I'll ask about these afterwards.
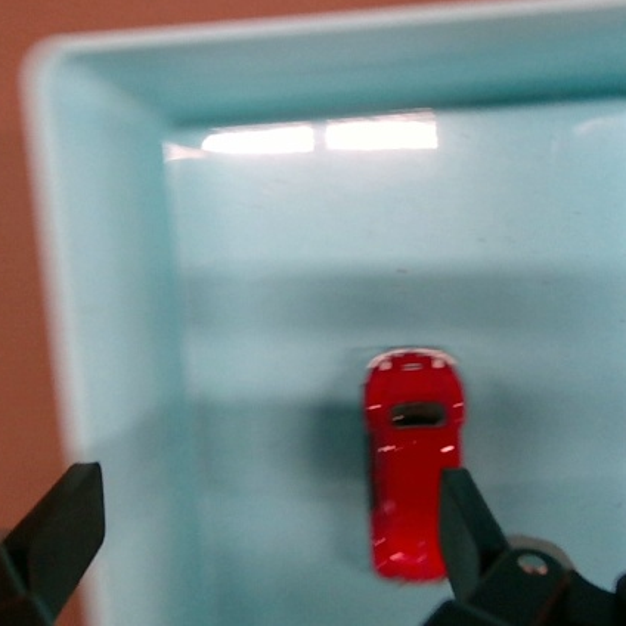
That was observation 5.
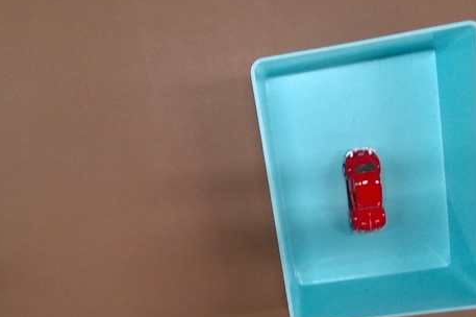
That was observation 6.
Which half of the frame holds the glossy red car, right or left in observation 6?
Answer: Right
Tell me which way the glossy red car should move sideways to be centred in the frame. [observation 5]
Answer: Left
